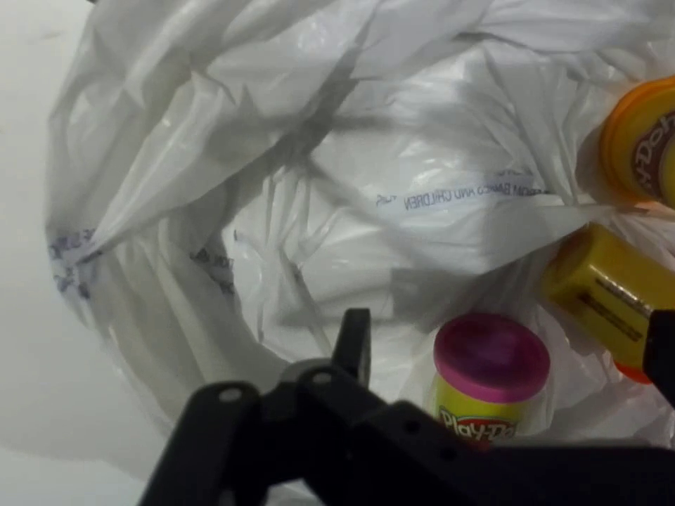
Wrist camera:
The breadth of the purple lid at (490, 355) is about 50 mm.
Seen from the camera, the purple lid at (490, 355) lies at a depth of 222 mm.
